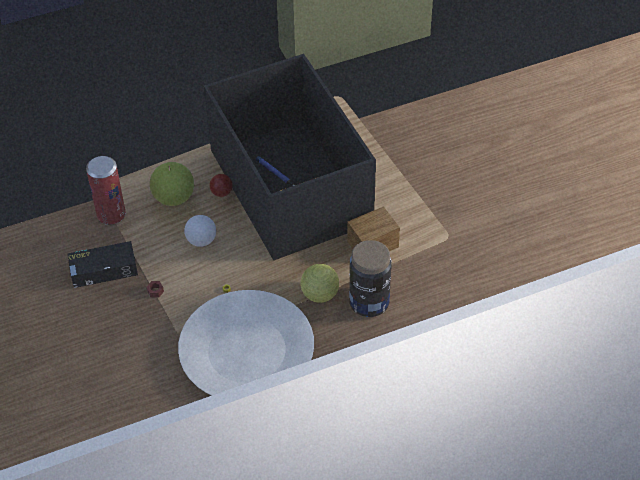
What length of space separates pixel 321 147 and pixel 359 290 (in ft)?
1.344

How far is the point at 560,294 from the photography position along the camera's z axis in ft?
5.970

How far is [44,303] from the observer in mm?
2165

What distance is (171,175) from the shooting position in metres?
2.253

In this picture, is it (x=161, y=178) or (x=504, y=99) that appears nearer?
(x=161, y=178)

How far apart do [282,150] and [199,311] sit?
1.365 ft

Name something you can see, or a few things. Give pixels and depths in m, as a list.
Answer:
- block (374, 229): 2.190 m
- jar (370, 278): 2.048 m

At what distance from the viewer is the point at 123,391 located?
6.719 feet

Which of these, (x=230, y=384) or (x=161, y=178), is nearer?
(x=230, y=384)

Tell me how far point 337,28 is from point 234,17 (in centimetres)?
39.2

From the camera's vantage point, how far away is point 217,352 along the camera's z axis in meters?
2.089

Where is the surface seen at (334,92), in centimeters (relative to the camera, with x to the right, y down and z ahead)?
(4.1, -41.5, 350.6)

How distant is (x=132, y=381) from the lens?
2.060m

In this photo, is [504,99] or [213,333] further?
[504,99]

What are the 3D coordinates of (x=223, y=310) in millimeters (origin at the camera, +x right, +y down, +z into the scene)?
(-165, 121, 2135)

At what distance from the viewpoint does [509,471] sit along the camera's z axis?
2.205 meters

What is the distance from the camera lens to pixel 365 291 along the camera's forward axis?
6.815 feet

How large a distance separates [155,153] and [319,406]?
5.613 feet
